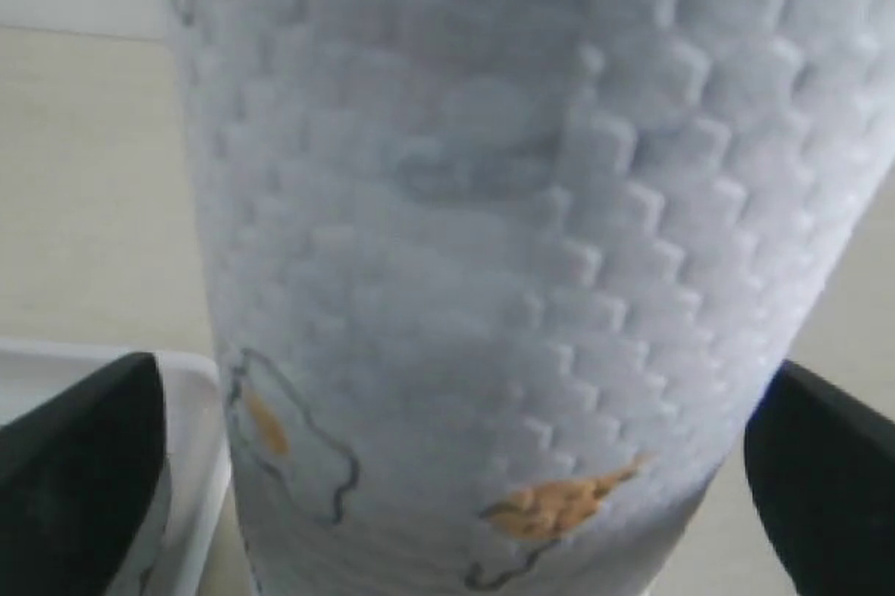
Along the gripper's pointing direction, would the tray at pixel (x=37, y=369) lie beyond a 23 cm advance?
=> No
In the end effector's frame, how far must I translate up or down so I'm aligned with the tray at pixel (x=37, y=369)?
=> Down 8.2 cm
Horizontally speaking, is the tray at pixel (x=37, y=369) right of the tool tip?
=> No
